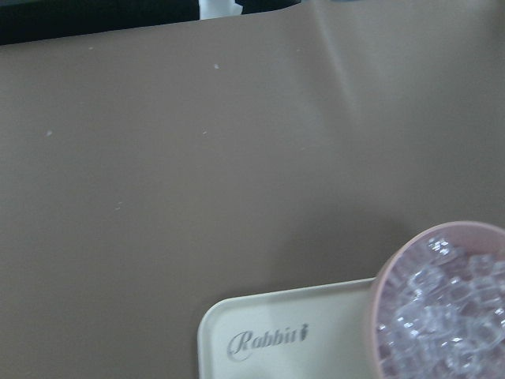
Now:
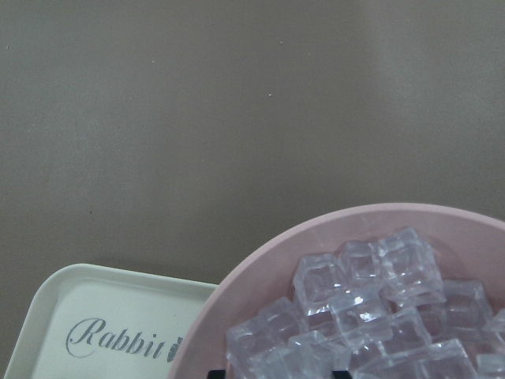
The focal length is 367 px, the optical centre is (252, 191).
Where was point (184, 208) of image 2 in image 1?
[272, 241]
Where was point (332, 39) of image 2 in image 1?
[327, 104]
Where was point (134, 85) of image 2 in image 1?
[194, 155]
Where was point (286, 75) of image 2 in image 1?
[305, 134]
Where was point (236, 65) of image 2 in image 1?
[268, 130]
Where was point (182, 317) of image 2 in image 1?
[300, 311]
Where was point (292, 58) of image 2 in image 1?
[305, 121]
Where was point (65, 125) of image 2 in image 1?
[149, 198]
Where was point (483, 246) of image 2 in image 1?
[472, 235]
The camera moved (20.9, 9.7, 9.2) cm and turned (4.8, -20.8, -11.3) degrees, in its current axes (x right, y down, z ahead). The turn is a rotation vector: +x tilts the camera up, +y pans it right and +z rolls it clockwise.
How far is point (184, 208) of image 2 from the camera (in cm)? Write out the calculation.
In image 1: (272, 241)
Lens distortion: small
With the camera's turn undone = (272, 241) rotated by (-4.8, 20.8, 11.3) degrees = (400, 296)
Shift in x = 400 - 184 = 216 px
Pixels from centre = 400 - 252 = 148 px
Depth = (focal length × move right - pixels from centre × move ahead) / shift = (367 × 20.9 - 148 × 9.2) / 216 = (7670.3 - 1361.6) / 216 = 6308.7 / 216 = 29.2 cm
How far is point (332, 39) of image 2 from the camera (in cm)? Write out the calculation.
In image 1: (327, 104)
Lens distortion: small
With the camera's turn undone = (327, 104) rotated by (-4.8, 20.8, 11.3) degrees = (497, 158)
Shift in x = 497 - 332 = 165 px
Pixels from centre = 497 - 252 = 245 px
Depth = (focal length × move right - pixels from centre × move ahead) / shift = (367 × 20.9 - 245 × 9.2) / 165 = (7670.3 - 2254) / 165 = 5416.3 / 165 = 32.8 cm
